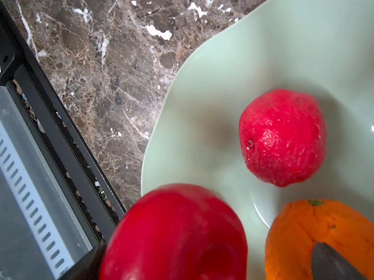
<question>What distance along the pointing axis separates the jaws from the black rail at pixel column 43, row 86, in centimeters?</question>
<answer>18.8 centimeters along the approach axis.</answer>
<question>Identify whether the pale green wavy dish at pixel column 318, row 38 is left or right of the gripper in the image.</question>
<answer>Looks like right.</answer>
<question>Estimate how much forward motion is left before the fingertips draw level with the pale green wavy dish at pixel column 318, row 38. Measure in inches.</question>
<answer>Close to 2.8 inches.</answer>
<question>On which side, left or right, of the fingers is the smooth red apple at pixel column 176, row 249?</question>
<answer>Hmm, left.</answer>
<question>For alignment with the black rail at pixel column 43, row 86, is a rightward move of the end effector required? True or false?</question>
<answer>false</answer>
